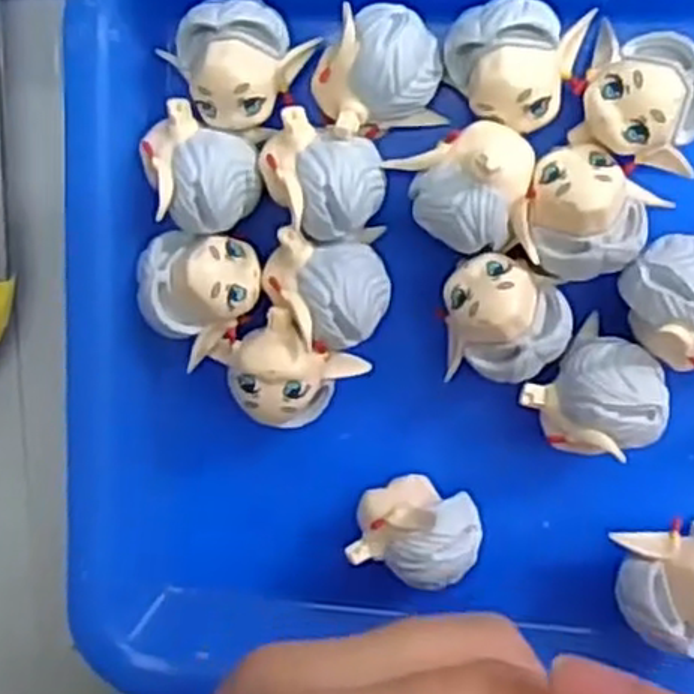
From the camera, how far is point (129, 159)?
0.208 m

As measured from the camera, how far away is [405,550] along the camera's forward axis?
21.3 centimetres

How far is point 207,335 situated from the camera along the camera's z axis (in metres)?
0.215

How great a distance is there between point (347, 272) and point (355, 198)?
16 mm

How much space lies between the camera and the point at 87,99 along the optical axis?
0.661 feet

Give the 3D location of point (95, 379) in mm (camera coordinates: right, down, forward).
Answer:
(-57, 7, 213)

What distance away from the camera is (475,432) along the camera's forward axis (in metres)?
0.222

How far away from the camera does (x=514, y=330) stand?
201 mm

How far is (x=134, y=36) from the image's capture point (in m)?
0.202

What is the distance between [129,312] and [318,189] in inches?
2.09

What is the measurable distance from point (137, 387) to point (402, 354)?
6.2cm

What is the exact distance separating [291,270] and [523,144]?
5.7 centimetres

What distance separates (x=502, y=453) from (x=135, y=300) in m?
0.092

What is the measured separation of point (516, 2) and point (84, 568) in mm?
159

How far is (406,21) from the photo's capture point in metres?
0.194

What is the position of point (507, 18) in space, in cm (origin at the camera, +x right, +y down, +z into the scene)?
(3.3, -6.7, 18.8)

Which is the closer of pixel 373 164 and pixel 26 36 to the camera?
pixel 373 164

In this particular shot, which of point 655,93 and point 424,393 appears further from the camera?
point 424,393

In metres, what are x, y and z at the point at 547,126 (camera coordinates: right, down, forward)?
(0.043, -0.048, 0.201)

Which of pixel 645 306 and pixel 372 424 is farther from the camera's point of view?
pixel 372 424

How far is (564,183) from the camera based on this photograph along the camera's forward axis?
194 mm
